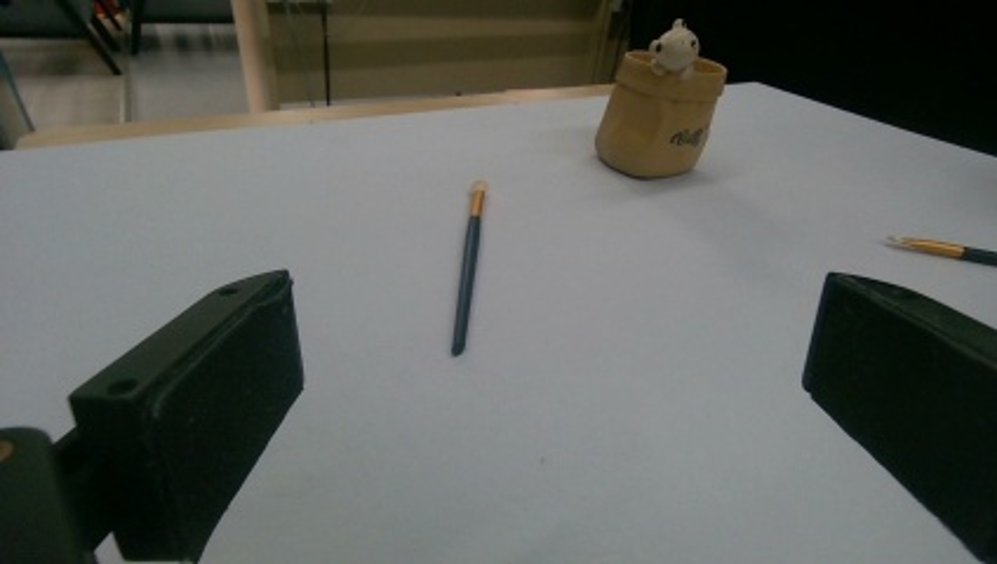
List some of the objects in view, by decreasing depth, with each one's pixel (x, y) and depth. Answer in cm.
1. brown fabric pot: [652, 125], 35.7 cm
2. small white plush toy: [676, 50], 32.4 cm

